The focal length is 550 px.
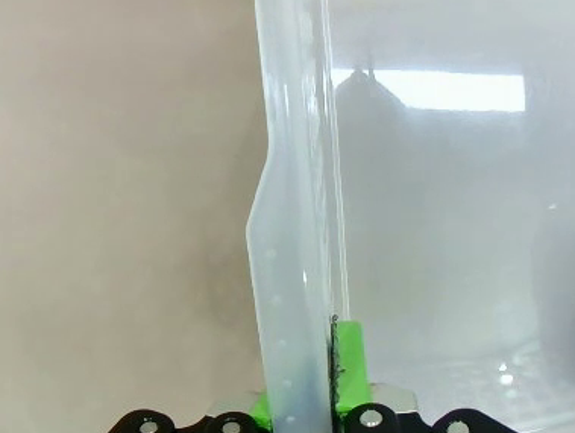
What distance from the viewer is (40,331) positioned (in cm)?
21.8

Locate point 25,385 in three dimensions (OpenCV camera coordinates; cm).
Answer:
(-12.2, 7.9, 22.8)

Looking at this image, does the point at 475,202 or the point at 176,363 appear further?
the point at 176,363

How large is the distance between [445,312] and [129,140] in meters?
0.131

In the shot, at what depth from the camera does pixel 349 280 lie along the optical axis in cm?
19.9

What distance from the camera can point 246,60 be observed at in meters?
0.177

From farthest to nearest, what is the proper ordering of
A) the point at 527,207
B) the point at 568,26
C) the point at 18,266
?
the point at 18,266, the point at 527,207, the point at 568,26

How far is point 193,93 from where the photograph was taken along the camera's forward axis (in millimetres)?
181

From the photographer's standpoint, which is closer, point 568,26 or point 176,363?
point 568,26

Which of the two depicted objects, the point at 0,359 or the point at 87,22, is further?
the point at 0,359

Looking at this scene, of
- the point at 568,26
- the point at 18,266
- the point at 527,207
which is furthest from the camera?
the point at 18,266

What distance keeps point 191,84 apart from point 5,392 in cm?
17.3

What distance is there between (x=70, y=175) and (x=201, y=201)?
0.051 meters

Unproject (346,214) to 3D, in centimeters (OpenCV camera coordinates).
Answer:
(2.0, 0.0, 18.8)

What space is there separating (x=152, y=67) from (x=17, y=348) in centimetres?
14.0

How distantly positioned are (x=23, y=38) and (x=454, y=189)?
163 millimetres

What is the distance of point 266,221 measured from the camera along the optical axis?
0.358 feet

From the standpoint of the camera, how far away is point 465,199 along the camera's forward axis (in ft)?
0.604

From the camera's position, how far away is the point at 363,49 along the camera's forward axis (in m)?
0.170

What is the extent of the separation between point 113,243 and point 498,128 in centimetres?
14.6

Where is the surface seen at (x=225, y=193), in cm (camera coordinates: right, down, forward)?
(-2.2, -0.8, 19.2)

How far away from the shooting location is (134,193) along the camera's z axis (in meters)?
0.194

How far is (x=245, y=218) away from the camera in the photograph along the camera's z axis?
19.5 cm
